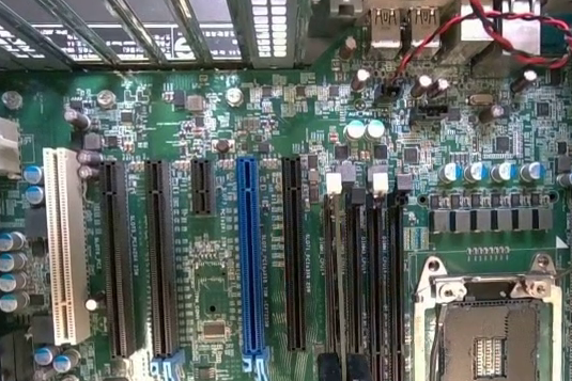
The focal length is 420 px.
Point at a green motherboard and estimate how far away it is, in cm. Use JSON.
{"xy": [214, 298], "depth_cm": 20.2}
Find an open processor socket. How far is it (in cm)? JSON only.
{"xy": [492, 342], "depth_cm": 21.0}
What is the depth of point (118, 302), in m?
0.190
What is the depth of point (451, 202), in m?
0.206
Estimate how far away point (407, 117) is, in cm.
20.3
